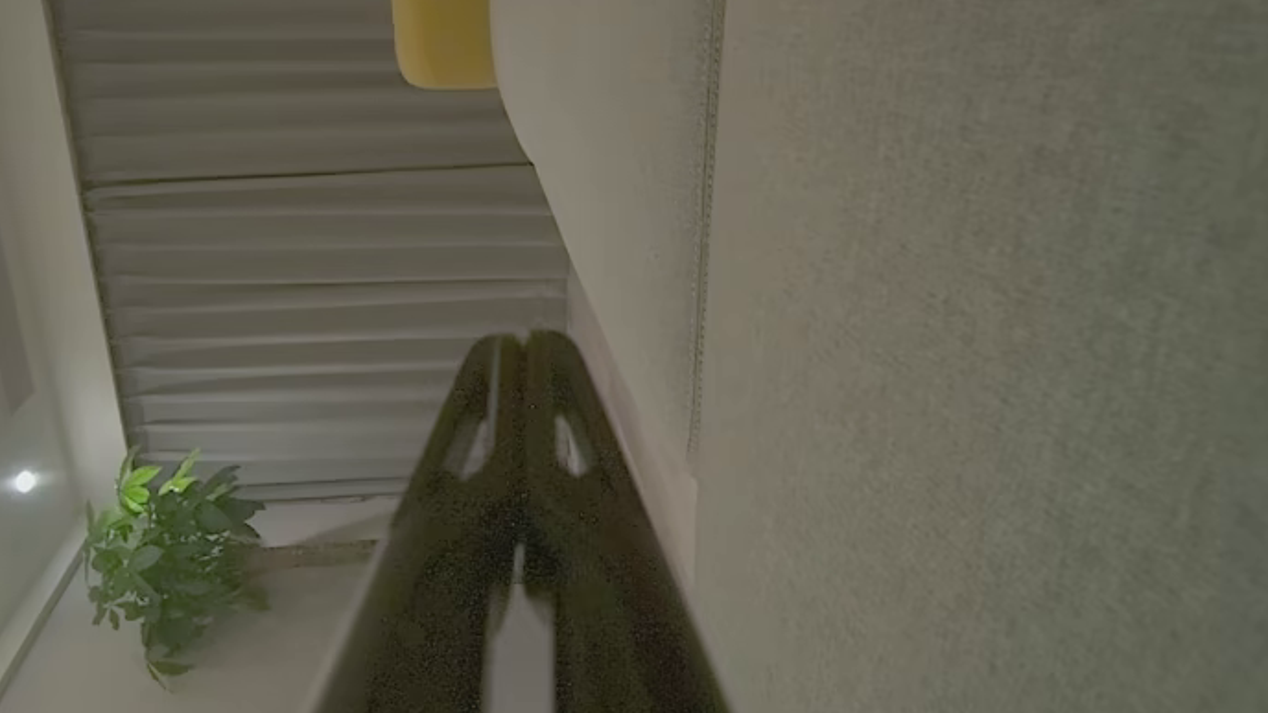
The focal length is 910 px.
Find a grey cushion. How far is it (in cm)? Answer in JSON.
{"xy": [1197, 461], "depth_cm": 14.1}
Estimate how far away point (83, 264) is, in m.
3.51
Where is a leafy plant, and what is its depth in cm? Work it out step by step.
Pixel: (172, 540)
Edge pixels: (170, 474), (182, 672)
Size in the image = sqrt((182 - 170)**2 + (672 - 474)**2) = 198 px
Actual size ~ 70.1 cm
Distance = focal length * actual size / size in the image = 910 * 70.1 / 198 = 322.2 cm
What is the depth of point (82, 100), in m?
3.40
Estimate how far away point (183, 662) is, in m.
3.21
